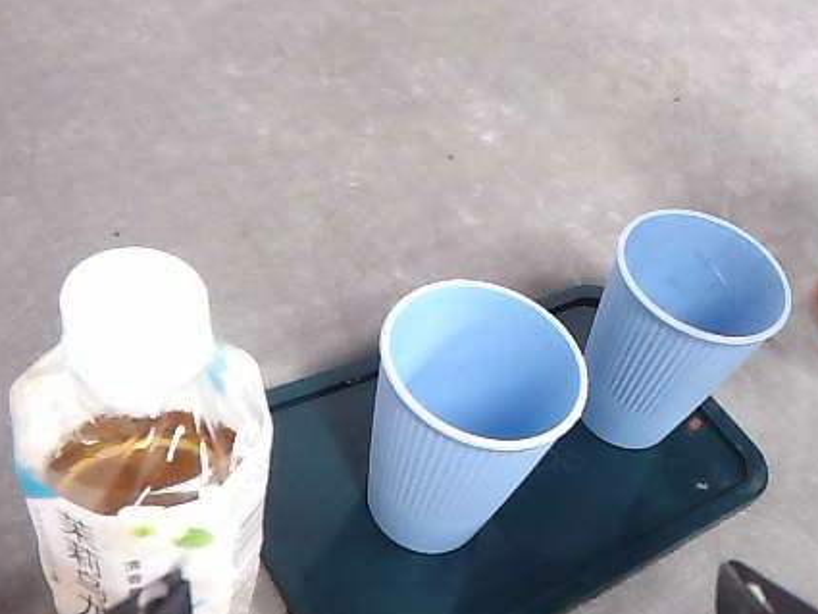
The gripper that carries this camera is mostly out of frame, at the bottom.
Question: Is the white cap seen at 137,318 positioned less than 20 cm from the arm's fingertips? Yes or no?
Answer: yes

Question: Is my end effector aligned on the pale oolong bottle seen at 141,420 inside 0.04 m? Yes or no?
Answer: no

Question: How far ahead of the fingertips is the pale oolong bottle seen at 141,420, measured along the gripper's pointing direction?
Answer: Around 0.083 m to go.

